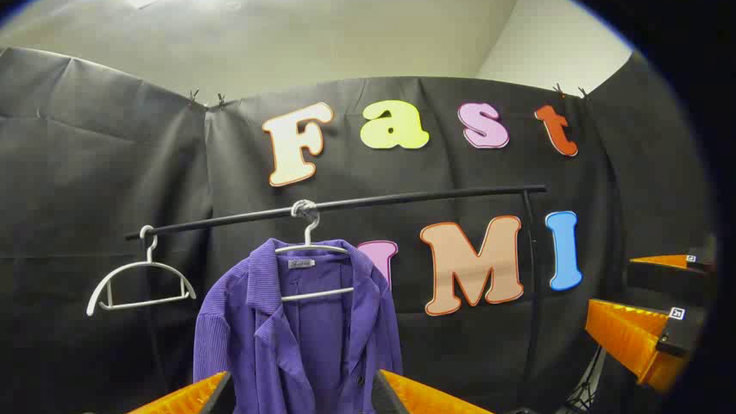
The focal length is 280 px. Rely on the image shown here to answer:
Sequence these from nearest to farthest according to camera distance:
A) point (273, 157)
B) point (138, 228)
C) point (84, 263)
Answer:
point (84, 263) < point (138, 228) < point (273, 157)

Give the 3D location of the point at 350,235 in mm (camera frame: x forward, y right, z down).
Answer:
(801, -50, 93)

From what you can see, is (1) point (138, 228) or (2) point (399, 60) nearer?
(1) point (138, 228)

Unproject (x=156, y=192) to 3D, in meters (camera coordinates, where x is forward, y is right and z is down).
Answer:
(0.641, -0.610, -0.076)

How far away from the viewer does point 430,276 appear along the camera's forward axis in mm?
760

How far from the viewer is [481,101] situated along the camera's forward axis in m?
0.98

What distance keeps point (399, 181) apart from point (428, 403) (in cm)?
80.2

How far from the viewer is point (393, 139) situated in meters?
0.92

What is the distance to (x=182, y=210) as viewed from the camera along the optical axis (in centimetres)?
73.3

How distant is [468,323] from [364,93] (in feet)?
3.15

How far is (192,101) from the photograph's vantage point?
90.1 centimetres

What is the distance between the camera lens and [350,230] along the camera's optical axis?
0.80 metres

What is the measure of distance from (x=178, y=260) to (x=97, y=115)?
0.58 meters

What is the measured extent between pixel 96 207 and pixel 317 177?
0.66m

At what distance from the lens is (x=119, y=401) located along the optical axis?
28.7 centimetres

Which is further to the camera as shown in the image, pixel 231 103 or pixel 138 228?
pixel 231 103

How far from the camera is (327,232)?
0.80 meters
